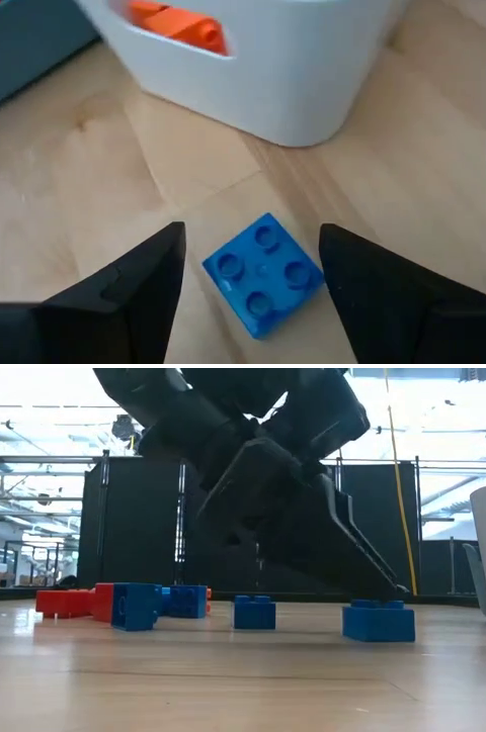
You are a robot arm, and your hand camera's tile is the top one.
Operator: In the actual world, the small blue four-stud block at [262, 273] is how far from the spot at [258, 125] in cm? Number only.
Robot: 7
Operator: The small blue four-stud block at [262, 273] is how far from the camera in cm? Number only.
Robot: 12
Operator: Range to the spot at [54, 180] in cm? Number only.
Robot: 17
